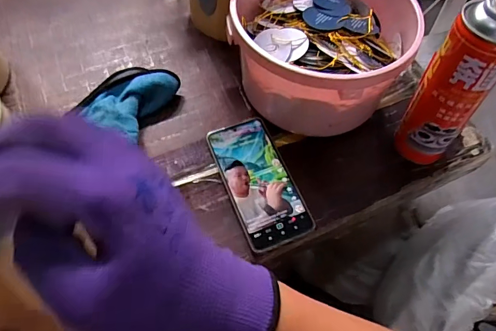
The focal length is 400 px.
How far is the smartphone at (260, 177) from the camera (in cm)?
47.8
